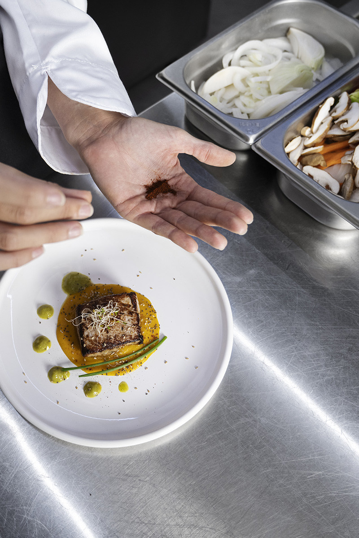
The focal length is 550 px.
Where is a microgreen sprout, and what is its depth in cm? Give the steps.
Pixel: (99, 318)
Edge pixels: (66, 320), (117, 314)
Span in the image = √((117 − 66)² + (320 − 314)²) = 51 px
Physical span ≈ 5.5 cm
Depth = focal length × physical span ÷ span in the image = 550 × 5.5 ÷ 51 = 59.3 cm
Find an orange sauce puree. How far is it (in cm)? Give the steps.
Pixel: (73, 338)
Edge pixels: (57, 328), (158, 330)
Span in the image = √((158 − 57)² + (330 − 328)²) = 101 px
Physical span ≈ 11.2 cm
Depth = focal length × physical span ÷ span in the image = 550 × 11.2 ÷ 101 = 61.0 cm
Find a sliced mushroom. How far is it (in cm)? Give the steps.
Pixel: (322, 178)
Edge pixels: (304, 166), (339, 188)
Span in the image = √((339 − 304)² + (188 − 166)²) = 41 px
Physical span ≈ 5.0 cm
Depth = focal length × physical span ÷ span in the image = 550 × 5.0 ÷ 41 = 67.1 cm
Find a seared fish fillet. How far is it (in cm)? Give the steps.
Pixel: (108, 323)
Edge pixels: (80, 340), (139, 305)
Span in the image = √((139 − 80)² + (340 − 305)²) = 69 px
Physical span ≈ 7.3 cm
Depth = focal length × physical span ÷ span in the image = 550 × 7.3 ÷ 69 = 58.2 cm
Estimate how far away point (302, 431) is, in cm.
56.8
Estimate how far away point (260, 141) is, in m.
0.646
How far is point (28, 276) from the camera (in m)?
0.629
